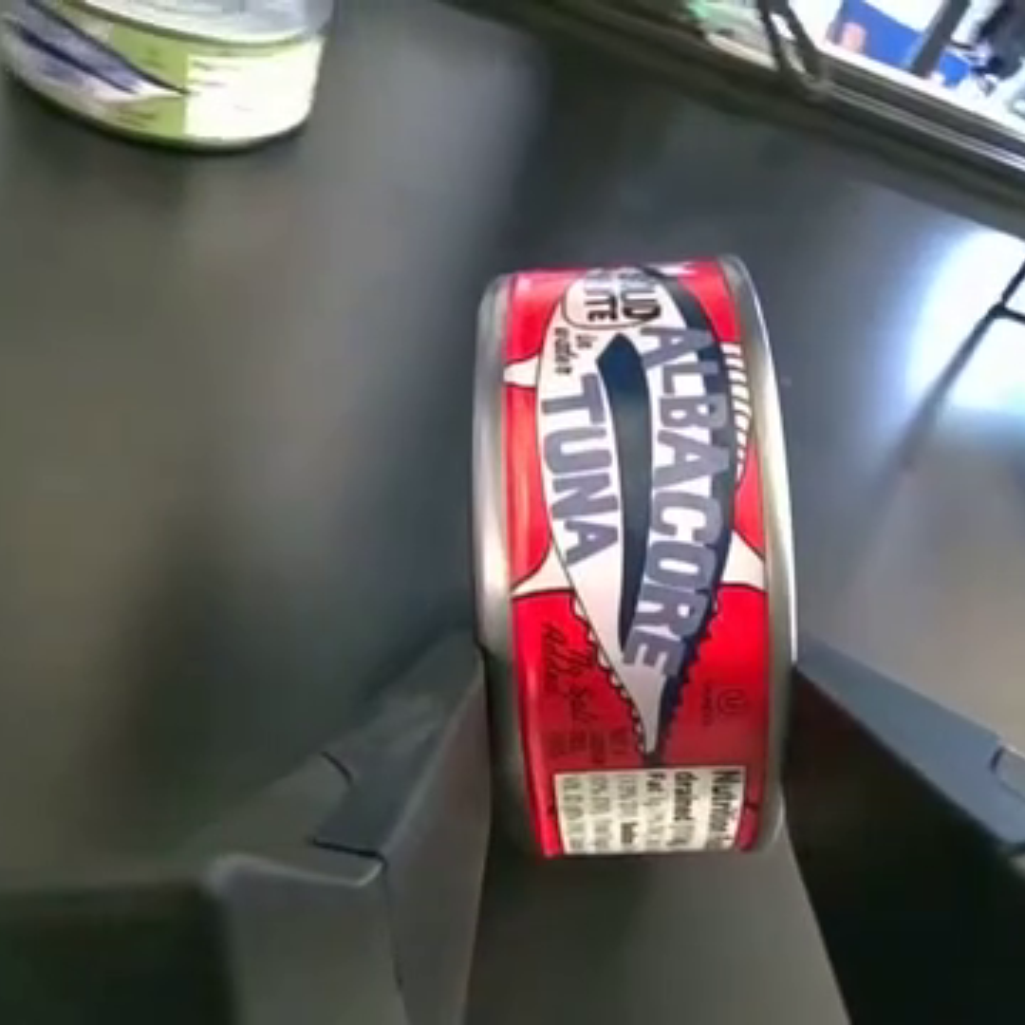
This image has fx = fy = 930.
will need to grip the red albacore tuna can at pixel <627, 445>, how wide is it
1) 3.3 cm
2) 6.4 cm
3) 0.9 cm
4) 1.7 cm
1)
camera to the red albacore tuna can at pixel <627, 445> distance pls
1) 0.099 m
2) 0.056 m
1)
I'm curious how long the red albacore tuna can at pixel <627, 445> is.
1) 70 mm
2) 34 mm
1)
